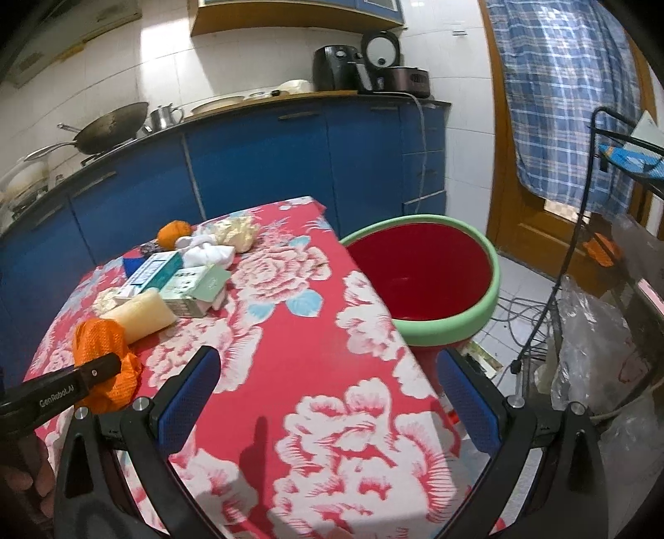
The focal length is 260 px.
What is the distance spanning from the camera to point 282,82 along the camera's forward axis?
101.3 centimetres

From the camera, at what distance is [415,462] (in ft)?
0.35

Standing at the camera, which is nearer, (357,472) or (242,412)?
(357,472)

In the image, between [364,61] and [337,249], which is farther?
[364,61]

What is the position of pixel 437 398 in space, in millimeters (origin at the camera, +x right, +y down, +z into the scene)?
(67, 78, 136)

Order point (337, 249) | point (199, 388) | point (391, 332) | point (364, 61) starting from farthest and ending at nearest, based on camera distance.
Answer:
point (364, 61) > point (337, 249) > point (391, 332) > point (199, 388)

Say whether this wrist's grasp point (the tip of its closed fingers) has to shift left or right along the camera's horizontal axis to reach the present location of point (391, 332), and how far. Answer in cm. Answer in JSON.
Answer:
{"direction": "right", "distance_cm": 4.6}

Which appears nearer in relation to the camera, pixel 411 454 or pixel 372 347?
pixel 411 454

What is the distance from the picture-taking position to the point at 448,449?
107 mm

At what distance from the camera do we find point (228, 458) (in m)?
0.12

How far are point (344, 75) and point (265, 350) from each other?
1.16 m

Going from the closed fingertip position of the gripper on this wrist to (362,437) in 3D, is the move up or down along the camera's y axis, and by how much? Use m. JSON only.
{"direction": "down", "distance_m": 0.058}

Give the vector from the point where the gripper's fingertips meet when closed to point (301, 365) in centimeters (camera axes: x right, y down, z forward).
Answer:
(-2.3, 2.9, 4.7)

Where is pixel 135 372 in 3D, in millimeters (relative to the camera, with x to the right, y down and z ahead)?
(-174, 87, 164)

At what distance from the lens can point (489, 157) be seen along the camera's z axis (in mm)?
1002

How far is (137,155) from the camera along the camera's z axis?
0.48m

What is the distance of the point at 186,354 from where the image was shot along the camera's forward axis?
0.633 feet

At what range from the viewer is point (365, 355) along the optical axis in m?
0.17

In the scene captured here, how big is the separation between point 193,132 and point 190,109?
53.6cm

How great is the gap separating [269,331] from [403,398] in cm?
12.2

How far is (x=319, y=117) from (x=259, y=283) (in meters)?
0.71

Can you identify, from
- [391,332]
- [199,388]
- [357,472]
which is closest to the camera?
[199,388]

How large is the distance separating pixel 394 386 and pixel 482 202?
53.47 inches

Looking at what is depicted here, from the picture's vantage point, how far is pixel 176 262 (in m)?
0.27

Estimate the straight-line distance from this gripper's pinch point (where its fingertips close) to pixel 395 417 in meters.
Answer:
0.06

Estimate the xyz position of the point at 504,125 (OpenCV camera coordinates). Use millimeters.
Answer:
(816, -700, 834)

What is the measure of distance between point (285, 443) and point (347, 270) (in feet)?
0.59
